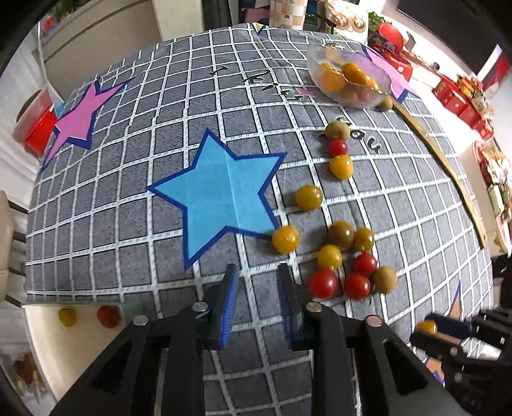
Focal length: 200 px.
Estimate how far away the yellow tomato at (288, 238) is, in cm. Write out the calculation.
Actual size ≈ 2.3 cm
Opposite edges: (273, 248), (299, 231)
Size in the image = √((299 - 273)² + (248 - 231)²) = 31 px
Distance from the camera = focal length · actual size / size in the image = 200 · 2.3 / 31 = 14.8 cm
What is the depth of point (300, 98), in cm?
21.1
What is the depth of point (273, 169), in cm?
17.8
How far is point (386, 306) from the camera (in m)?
0.143
